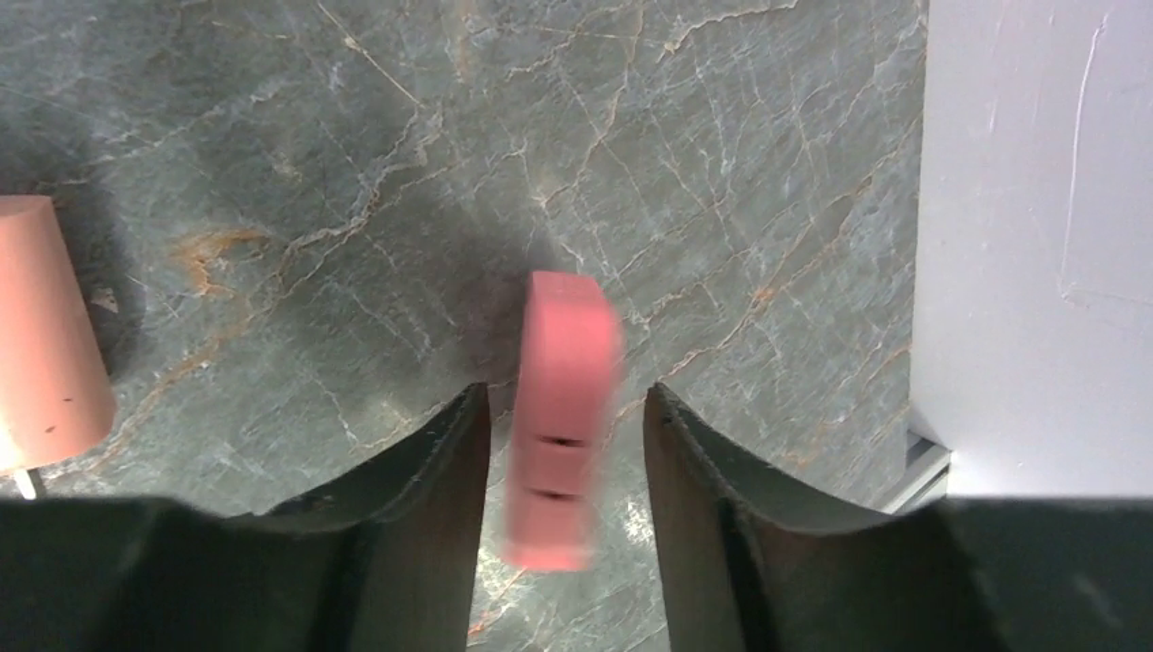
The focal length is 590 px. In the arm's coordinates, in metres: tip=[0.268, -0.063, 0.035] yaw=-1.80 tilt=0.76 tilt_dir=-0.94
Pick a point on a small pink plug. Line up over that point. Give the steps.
Small pink plug: pixel (558, 435)
Where the gripper would land: (567, 393)
Gap right in the image ≈ -0.010 m
Gap up in the image ≈ -0.003 m
Image right, in the arm's axes = (cos(yaw), sin(yaw)) = (cos(-1.80), sin(-1.80)) = (-0.227, -0.974)
Image up, in the arm's axes = (-sin(yaw), cos(yaw)) = (0.974, -0.227)
Move = gap right × image right + gap up × image up = -0.010 × (-0.227, -0.974) + (-0.003) × (0.974, -0.227) = (-0.001, 0.010) m
Target = tip + move = (0.268, -0.063) + (-0.001, 0.010) = (0.267, -0.053) m
Length of the move = √((-0.001)² + 0.010²) = 0.010 m
Lined up before moving (within 0.02 m)? 0.010 < 0.02, so yes
